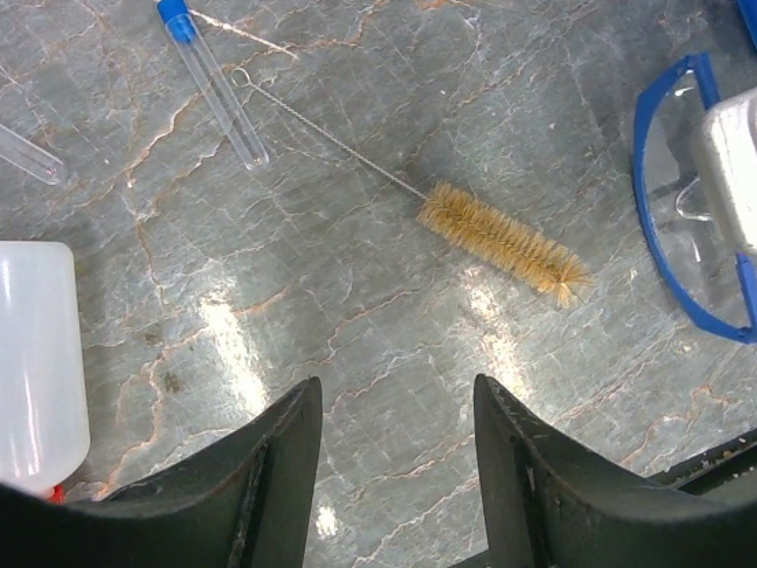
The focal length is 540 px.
Treating the picture as a map oriented with south at the top, which is further south: the white bottle located at (22, 411) or the tan-bristled tube brush located at (457, 215)?
Answer: The tan-bristled tube brush
Seen from the camera, does reaching the white bottle located at (22, 411) from its left put the hand between the tan-bristled tube brush located at (457, 215) and the white bottle located at (22, 411)?
Answer: No
Shifting the tan-bristled tube brush located at (457, 215) which way, left or right in the camera view, would widen the horizontal gap between it and the white bottle located at (22, 411)?
Answer: Right
